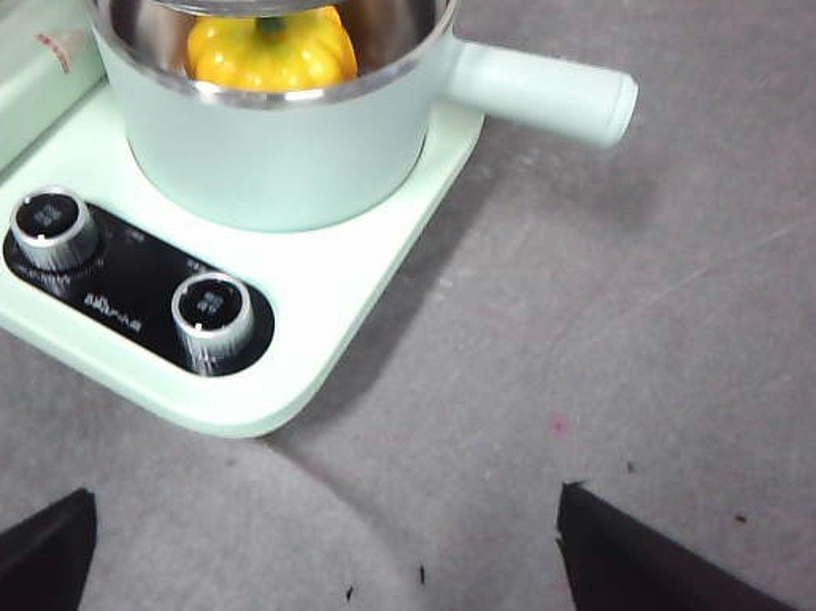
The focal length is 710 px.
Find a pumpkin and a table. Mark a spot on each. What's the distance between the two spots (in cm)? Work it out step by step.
Pumpkin: at (273, 48), depth: about 32.6 cm
Table: at (631, 326), depth: about 38.6 cm
Difference across the image: about 22.6 cm
Depth difference = 38.6 - 32.6 = 6.0 cm
Distance = sqrt(difference across the image^2 + depth difference^2) = sqrt(22.6^2 + 6.0^2) = 23.4 cm
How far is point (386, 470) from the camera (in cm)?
34.3
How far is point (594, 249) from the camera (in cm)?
40.9
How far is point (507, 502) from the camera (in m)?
0.337
